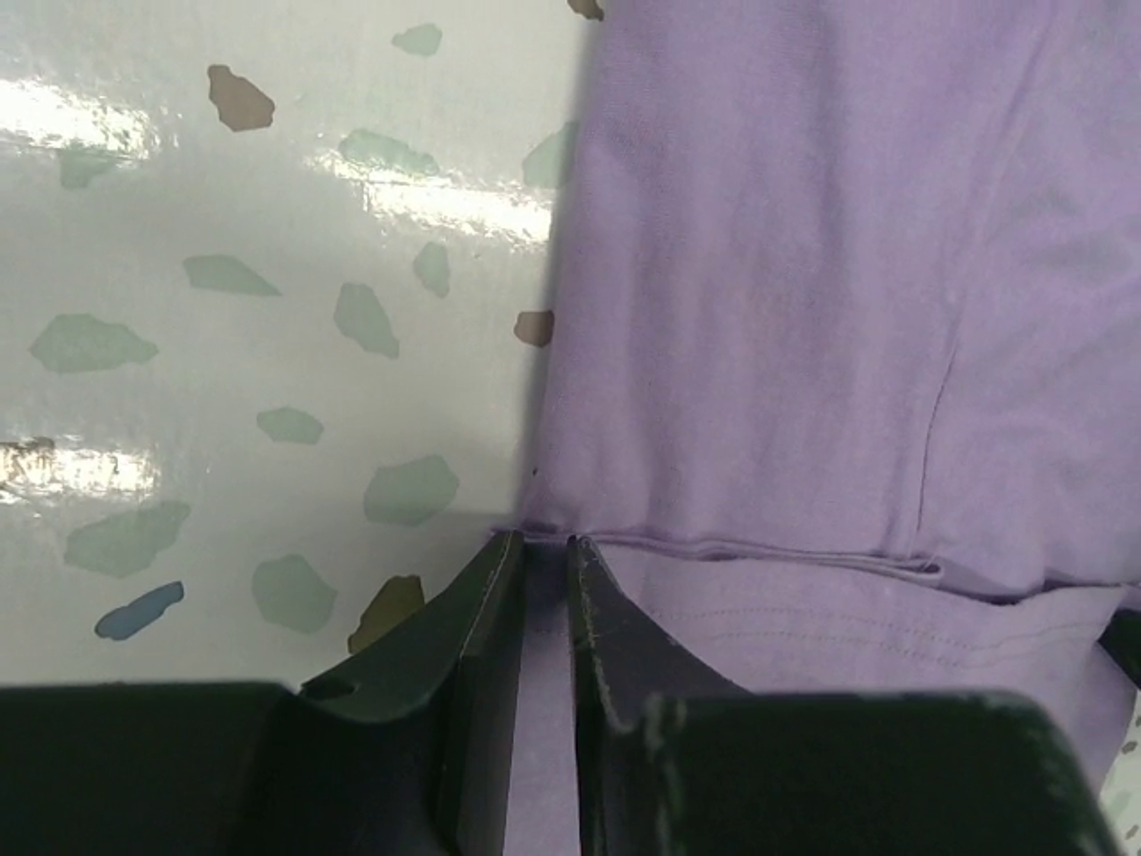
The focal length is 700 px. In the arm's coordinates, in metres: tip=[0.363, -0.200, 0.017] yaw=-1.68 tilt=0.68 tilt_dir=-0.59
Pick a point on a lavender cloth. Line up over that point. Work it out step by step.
Lavender cloth: pixel (845, 357)
Where the gripper would land: (536, 540)
Error right in the image ≈ 0.079 m
Error up in the image ≈ 0.037 m
Image right, in the arm's axes = (cos(yaw), sin(yaw)) = (cos(-1.68), sin(-1.68)) = (-0.109, -0.994)
Image up, in the arm's axes = (-sin(yaw), cos(yaw)) = (0.994, -0.109)
Move = error right × image right + error up × image up = 0.079 × (-0.109, -0.994) + 0.037 × (0.994, -0.109) = (0.028, -0.083) m
New position = tip + move = (0.363, -0.200) + (0.028, -0.083) = (0.391, -0.283) m
Distance to move = √(0.028² + (-0.083)²) = 0.088 m
Lined up to begin with (within 0.02 m)? 0.088 ≥ 0.02, so no
